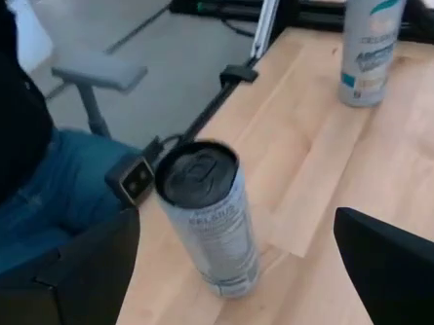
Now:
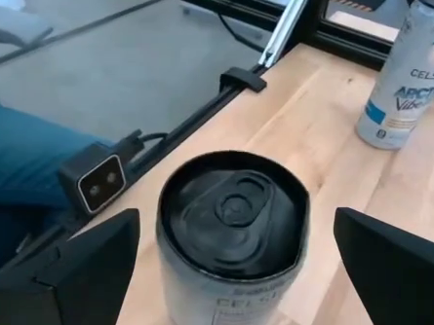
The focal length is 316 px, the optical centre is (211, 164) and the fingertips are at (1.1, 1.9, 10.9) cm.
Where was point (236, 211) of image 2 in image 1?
[197, 173]
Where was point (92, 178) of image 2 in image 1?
[129, 178]
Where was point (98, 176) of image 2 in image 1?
[134, 175]
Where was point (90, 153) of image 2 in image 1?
[125, 160]
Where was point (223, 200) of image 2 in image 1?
[189, 170]
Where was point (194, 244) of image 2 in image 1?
[175, 194]
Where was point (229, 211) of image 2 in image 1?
[193, 175]
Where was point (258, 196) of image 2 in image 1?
[208, 161]
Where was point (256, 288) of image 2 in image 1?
[206, 209]
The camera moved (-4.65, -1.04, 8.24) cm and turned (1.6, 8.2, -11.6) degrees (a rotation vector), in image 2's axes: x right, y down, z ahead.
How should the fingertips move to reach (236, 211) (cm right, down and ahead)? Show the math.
In image 1: (197, 173)
Lens distortion: small
Without the rotation = (197, 173) rotated by (-1.6, -8.2, 11.6) degrees = (149, 174)
Parallax in x = 149 - 236 = -87 px
Pixels from centre = 149 - 211 = -62 px
Depth = (focal length · move right - pixels from centre · move ahead) / parallax = (316 · (-4.65) - (-62) · 8.24) / (-87) = (-1469.4 - (-510.88)) / (-87) = -958.52 / (-87) = 11.0 cm
Right of the camera = (x - centre x) · depth / focal length = (236 - 211) · 11.0 / 316 = 0.9 cm
Down from the camera = (y - centre y) · depth / focal length = (211 - 164) · 11.0 / 316 = 1.6 cm
Offset = (right, down, depth) - fingertips = (0.9, 1.6, 11.0) - (1.1, 1.9, 10.9) = (-0.2, -0.3, 0.1) cm
Would the fingertips close on that exact spot? yes
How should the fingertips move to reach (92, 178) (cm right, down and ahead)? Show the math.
In image 1: (129, 178)
Lens distortion: small
Without the rotation = (129, 178) rotated by (-1.6, -8.2, 11.6) degrees = (77, 165)
Parallax in x = 77 - 92 = -15 px
Pixels from centre = 77 - 211 = -134 px
Depth = (focal length · move right - pixels from centre · move ahead) / parallax = (316 · (-4.65) - (-134) · 8.24) / (-15) = (-1469.4 - (-1104.16)) / (-15) = -365.24 / (-15) = 24.3 cm
Right of the camera = (x - centre x) · depth / focal length = (92 - 211) · 24.3 / 316 = -9.2 cm
Down from the camera = (y - centre y) · depth / focal length = (178 - 164) · 24.3 / 316 = 1.1 cm
Offset = (right, down, depth) - fingertips = (-9.2, 1.1, 24.3) - (1.1, 1.9, 10.9) = (-10.3, -0.8, 13.4) cm
Would the fingertips close on that exact spot? no
